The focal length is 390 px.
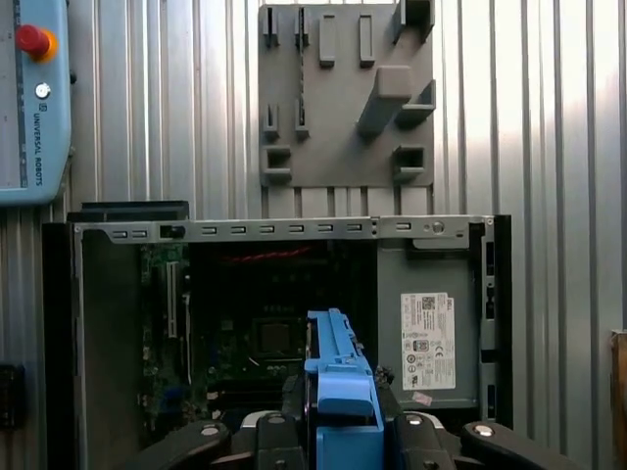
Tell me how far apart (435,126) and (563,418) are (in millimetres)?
387

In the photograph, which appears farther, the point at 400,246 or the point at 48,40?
the point at 48,40

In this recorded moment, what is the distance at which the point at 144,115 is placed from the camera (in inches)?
18.27

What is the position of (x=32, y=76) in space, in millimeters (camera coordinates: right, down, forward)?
(-310, -180, 423)

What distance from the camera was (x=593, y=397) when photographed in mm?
465

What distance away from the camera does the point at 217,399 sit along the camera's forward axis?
44.1 centimetres

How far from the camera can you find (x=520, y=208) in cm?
46.5

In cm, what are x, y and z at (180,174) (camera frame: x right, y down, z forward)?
(-15.9, -7.8, 46.4)

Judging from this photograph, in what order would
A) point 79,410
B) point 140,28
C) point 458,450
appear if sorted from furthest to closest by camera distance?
point 140,28, point 79,410, point 458,450

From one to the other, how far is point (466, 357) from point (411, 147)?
0.225 meters

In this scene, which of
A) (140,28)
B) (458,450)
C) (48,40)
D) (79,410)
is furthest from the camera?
(140,28)

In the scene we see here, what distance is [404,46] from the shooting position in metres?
0.456

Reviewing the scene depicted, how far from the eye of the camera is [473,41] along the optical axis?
1.528ft

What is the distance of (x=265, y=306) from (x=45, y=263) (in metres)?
0.224

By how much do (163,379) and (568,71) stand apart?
608 millimetres

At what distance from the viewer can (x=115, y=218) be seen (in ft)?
1.027

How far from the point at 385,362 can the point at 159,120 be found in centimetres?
37.6

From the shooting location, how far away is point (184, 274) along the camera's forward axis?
44.3cm

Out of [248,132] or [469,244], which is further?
[248,132]

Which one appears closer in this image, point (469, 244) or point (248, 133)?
point (469, 244)

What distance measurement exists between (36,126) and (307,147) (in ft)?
0.988

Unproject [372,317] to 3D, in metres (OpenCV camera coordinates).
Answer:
(0.051, 0.068, 0.337)

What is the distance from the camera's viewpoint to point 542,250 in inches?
18.30
